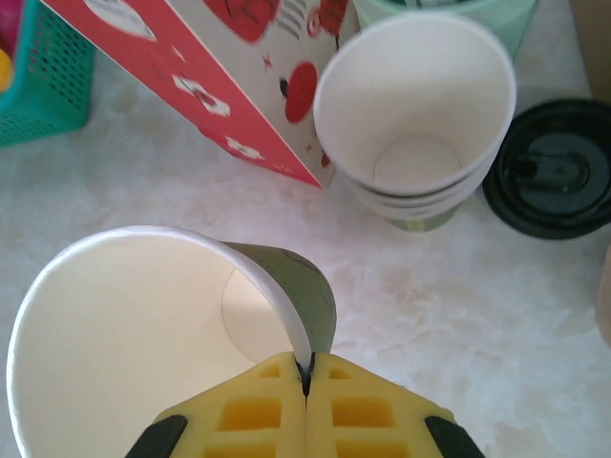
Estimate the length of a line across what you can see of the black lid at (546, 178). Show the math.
True size ≈ 9.2 cm
Edges: (546, 102), (546, 239)
Size in the image = 239 - 102 = 137 px
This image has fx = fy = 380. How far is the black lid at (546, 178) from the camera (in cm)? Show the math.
Distance = focal length × true size / size in the image = 380 × 9.2 / 137 = 25.5 cm
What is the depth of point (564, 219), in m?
0.250
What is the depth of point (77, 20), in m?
0.202
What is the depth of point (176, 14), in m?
0.147
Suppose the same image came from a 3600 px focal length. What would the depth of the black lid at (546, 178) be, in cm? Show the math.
Distance = focal length × true size / size in the image = 3600 × 9.2 / 137 = 241.8 cm
